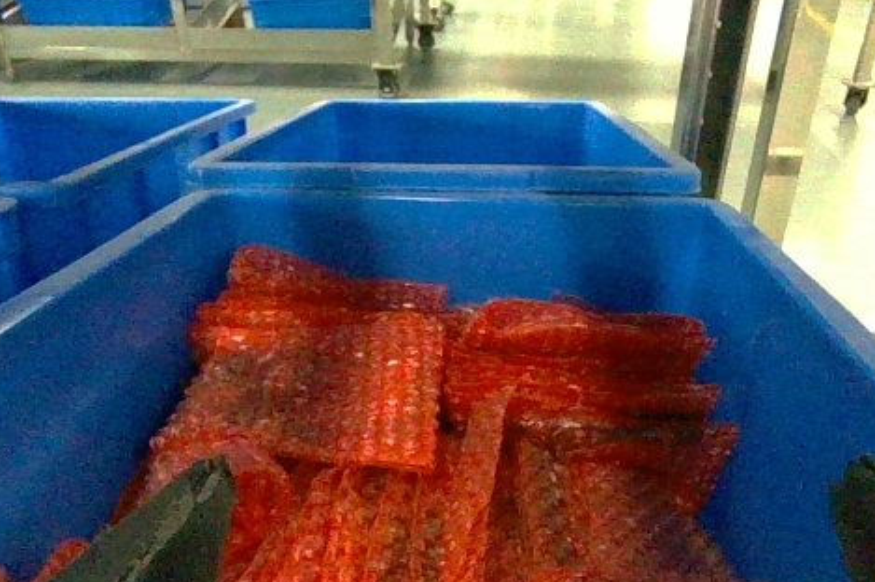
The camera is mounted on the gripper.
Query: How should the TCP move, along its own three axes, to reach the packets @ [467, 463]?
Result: Left 8 mm, then down 160 mm, then forward 184 mm
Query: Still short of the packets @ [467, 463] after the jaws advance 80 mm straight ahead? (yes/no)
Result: Yes
